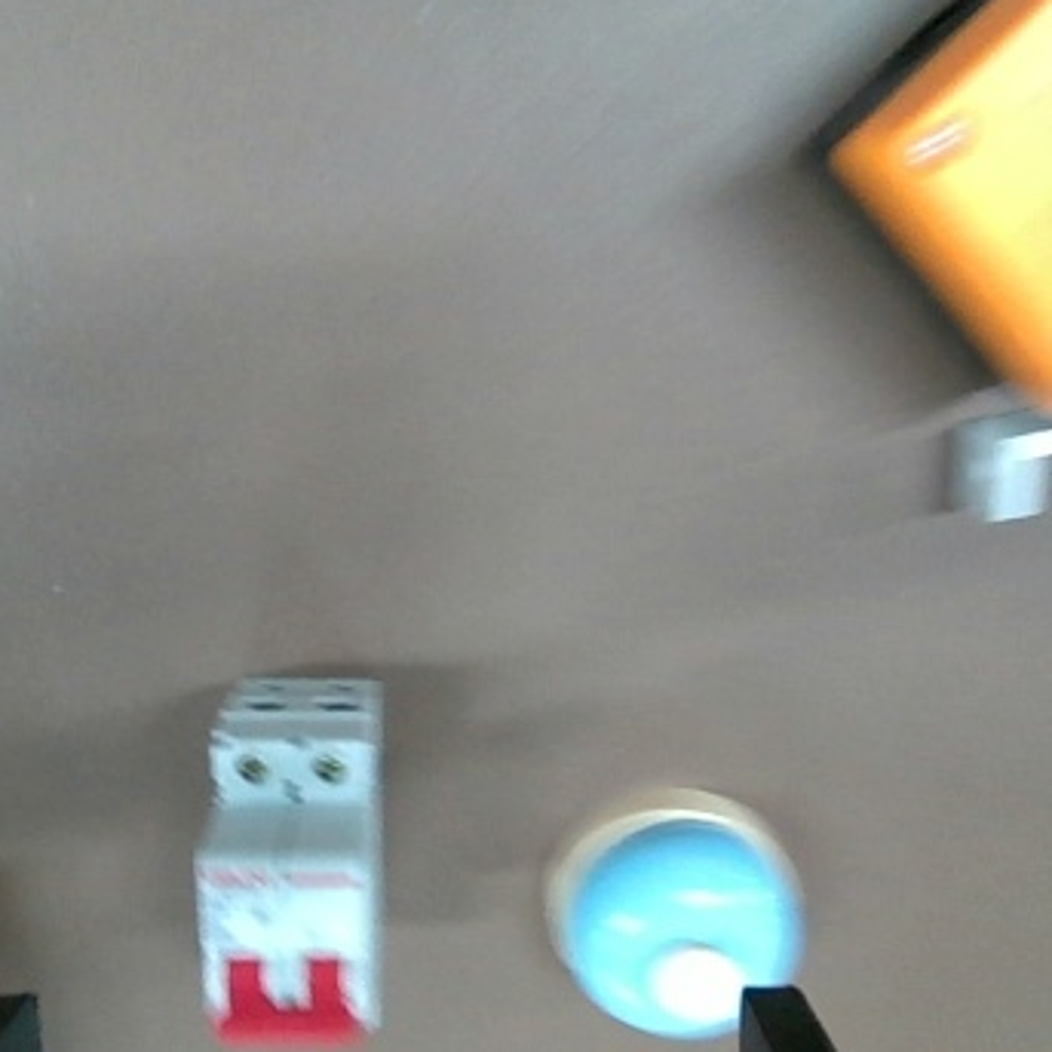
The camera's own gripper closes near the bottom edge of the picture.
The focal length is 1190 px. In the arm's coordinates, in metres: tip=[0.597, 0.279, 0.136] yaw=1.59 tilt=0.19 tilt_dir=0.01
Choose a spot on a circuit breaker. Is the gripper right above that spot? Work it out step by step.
Circuit breaker: at (292, 860)
Where the gripper would land: (421, 645)
Gap right in the picture ≈ -0.026 m
Gap up in the picture ≈ -0.025 m
Picture right, in the arm's axes = (cos(yaw), sin(yaw)) = (cos(1.59), sin(1.59)) = (-0.019, 1.000)
Picture up, in the arm's axes = (-sin(yaw), cos(yaw)) = (-1.000, -0.019)
Move = gap right · picture right + gap up · picture up = -0.026 · (-0.019, 1.000) + (-0.025) · (-1.000, -0.019) = (0.025, -0.026) m
Goal = tip + move = (0.597, 0.279) + (0.025, -0.026) = (0.622, 0.253) m
Distance to move = √(0.025² + (-0.026)²) = 0.036 m
Lined up (within 0.02 m)? 0.036 ≥ 0.02, so no
